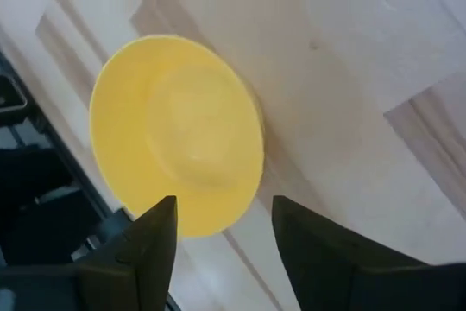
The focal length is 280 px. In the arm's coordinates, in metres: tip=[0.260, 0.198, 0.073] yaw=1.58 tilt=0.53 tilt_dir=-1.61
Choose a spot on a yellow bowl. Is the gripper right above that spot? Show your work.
Yellow bowl: at (176, 122)
Spot straight below the gripper: (261, 168)
Gap right in the image ≈ -0.075 m
Gap up in the image ≈ 0.011 m
Image right, in the arm's axes = (cos(yaw), sin(yaw)) = (cos(1.58), sin(1.58)) = (-0.009, 1.000)
Image up, in the arm's axes = (-sin(yaw), cos(yaw)) = (-1.000, -0.009)
Move = gap right × image right + gap up × image up = -0.075 × (-0.009, 1.000) + 0.011 × (-1.000, -0.009) = (-0.010, -0.075) m
Target = tip + move = (0.260, 0.198) + (-0.010, -0.075) = (0.250, 0.123) m
Length of the move = √((-0.010)² + (-0.075)²) = 0.076 m
Lined up (within 0.02 m)? 0.076 ≥ 0.02, so no
